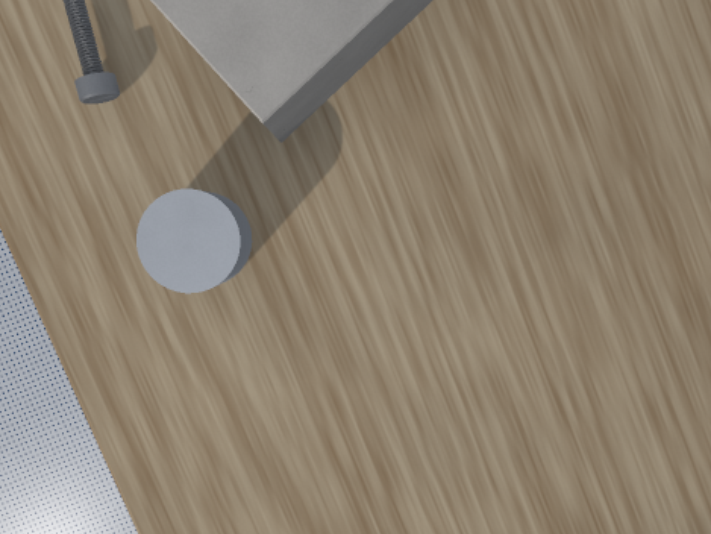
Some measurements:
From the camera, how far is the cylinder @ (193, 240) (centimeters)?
25.9 centimeters.
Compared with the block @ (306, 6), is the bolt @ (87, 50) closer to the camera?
No.
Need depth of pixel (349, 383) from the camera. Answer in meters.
0.292 meters.
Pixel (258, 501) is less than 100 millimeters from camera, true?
No.
